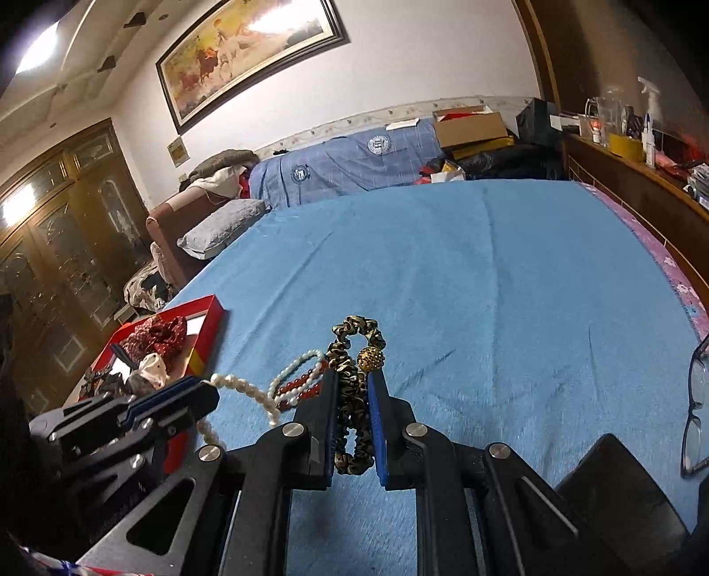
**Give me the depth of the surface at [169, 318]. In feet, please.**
1.3 feet from the camera.

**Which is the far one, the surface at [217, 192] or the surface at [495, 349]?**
The surface at [217, 192].

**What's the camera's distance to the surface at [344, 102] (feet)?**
It's 4.9 feet away.

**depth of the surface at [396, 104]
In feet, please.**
I'd estimate 4.6 feet.

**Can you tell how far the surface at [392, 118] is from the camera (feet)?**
Depth: 4.8 feet.

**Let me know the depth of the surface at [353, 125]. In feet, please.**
Depth: 5.2 feet.

